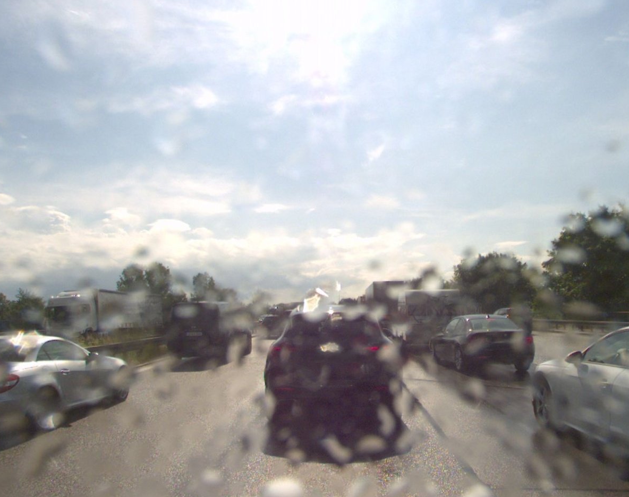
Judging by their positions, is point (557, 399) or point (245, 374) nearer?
point (557, 399)

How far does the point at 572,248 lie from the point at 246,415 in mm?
36197

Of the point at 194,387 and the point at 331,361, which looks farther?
the point at 194,387

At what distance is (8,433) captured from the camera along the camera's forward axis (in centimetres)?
657

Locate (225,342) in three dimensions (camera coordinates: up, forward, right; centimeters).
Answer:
(-293, 1588, -277)

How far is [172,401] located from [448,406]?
186 inches

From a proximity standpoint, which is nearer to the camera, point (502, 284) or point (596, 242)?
point (596, 242)

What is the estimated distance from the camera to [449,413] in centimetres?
735

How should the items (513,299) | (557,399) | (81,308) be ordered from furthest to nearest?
(513,299)
(81,308)
(557,399)

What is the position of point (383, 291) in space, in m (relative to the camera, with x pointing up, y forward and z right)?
(-3.63, 42.49, 5.70)

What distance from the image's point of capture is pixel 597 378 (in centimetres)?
503

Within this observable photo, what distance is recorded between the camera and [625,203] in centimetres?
3639

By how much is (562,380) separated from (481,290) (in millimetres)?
61000

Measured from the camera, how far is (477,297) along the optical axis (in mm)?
63386

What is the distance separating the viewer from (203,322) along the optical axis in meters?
15.6

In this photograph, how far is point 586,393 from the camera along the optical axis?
5.19 m

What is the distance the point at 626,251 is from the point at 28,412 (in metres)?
37.5

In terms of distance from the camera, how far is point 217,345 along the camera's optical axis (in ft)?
51.0

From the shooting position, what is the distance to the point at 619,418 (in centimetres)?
459

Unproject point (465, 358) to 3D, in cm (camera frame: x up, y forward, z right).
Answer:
(-260, 1198, 359)

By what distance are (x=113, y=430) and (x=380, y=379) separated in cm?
367

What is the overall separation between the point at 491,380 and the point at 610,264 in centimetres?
2908

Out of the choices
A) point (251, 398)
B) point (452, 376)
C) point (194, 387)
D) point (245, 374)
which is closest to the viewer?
point (251, 398)
